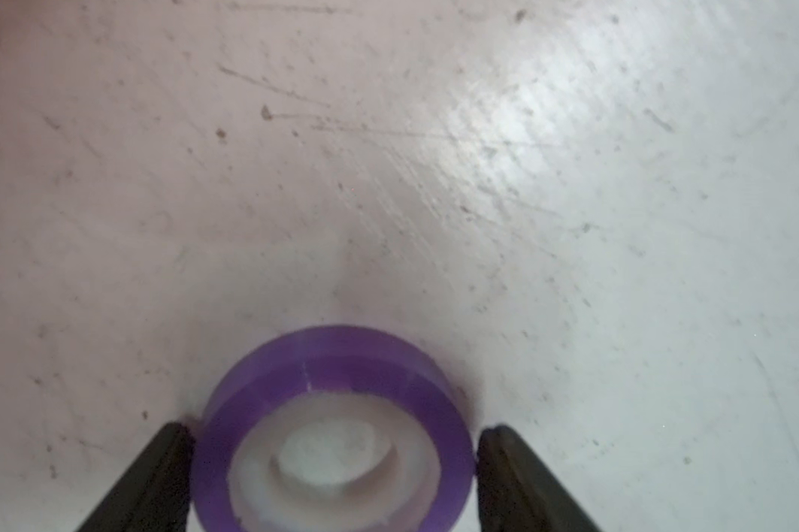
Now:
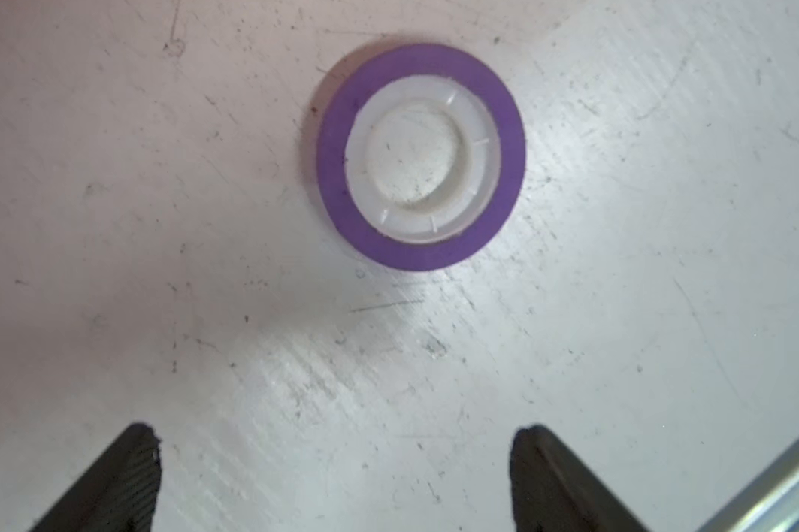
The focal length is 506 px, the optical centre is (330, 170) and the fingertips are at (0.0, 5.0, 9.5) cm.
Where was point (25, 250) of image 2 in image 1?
out of view
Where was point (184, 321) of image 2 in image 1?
[58, 420]
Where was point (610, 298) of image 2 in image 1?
[659, 379]
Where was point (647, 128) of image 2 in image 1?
[749, 149]
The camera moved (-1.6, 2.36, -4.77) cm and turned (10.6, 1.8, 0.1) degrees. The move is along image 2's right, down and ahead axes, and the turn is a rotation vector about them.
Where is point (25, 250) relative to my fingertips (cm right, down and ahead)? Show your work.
Match in image 1: out of view, so can't triangulate
Depth by eye ~ 12.5 cm
Right of the camera = (x - centre x) * depth / focal length = (25 - 330) * 12.5 / 506 = -7.5 cm
Down from the camera = (y - centre y) * depth / focal length = (250 - 170) * 12.5 / 506 = 2.0 cm
From the fingertips = (right, down, depth) - fingertips = (-7.5, 2.0, 12.5) - (0.0, 5.0, 9.5) = (-7.5, -3.0, 3.0) cm
Between the fingers? no
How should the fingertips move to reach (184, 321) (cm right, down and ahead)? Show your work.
Match in image 1: (58, 420)
Lens distortion: small
Corrected for the turn = (58, 420) rotated by (-10.6, -1.8, -0.1) degrees = (3, 557)
Disparity in y = 557 - 321 = 236 px
Pixels from centre = 557 - 170 = 387 px
Depth = (focal length * move down - pixels from centre * move ahead) / disparity = (506 * 2.36 - 387 * (-4.77)) / 236 = (1194.16 - (-1845.99)) / 236 = 3040.15 / 236 = 12.9 cm
Right of the camera ~ -3.7 cm
Down from the camera ~ 3.6 cm
From the fingertips = (right, down, depth) - fingertips = (-3.7, 3.6, 12.9) - (0.0, 5.0, 9.5) = (-3.7, -1.4, 3.4) cm
Between the fingers? no
